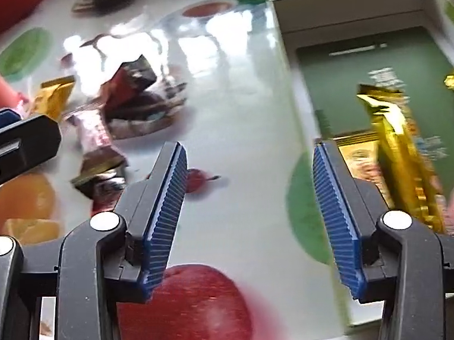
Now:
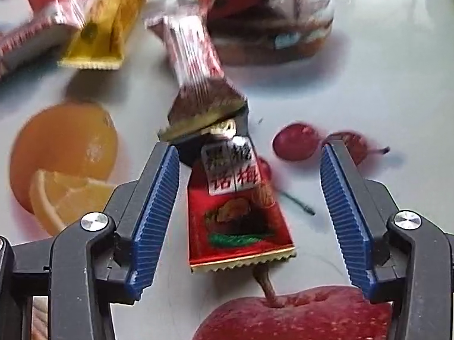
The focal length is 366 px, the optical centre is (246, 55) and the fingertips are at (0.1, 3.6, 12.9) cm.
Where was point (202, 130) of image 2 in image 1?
[94, 175]
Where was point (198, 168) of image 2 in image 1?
[95, 198]
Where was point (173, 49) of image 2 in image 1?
[81, 132]
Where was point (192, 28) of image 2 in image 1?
[91, 117]
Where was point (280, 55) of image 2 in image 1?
[151, 127]
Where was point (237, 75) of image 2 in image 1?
[123, 143]
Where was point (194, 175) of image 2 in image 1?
[98, 203]
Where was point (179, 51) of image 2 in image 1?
[83, 133]
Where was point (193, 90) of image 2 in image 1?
[91, 155]
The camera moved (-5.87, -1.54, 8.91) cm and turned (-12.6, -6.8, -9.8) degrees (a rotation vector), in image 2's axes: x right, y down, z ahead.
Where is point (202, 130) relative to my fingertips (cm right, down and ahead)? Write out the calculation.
In image 1: (94, 175)
Lens distortion: too large to triangulate
Depth ≈ 13.5 cm
Right of the camera = (x - centre x) × depth / focal length = (202 - 246) × 13.5 / 366 = -1.6 cm
Down from the camera = (y - centre y) × depth / focal length = (130 - 55) × 13.5 / 366 = 2.8 cm
From the fingertips = (right, down, depth) - fingertips = (-1.6, 2.8, 13.5) - (0.1, 3.6, 12.9) = (-1.7, -0.8, 0.6) cm
Between the fingers? maybe
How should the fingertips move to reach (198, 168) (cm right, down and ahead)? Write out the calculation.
In image 1: (95, 198)
Lens distortion: too large to triangulate
Depth ≈ 12.9 cm
Right of the camera ≈ -1.8 cm
Down from the camera ≈ 4.1 cm
From the fingertips = (right, down, depth) - fingertips = (-1.8, 4.1, 12.9) - (0.1, 3.6, 12.9) = (-1.9, 0.5, 0.0) cm
Between the fingers? yes
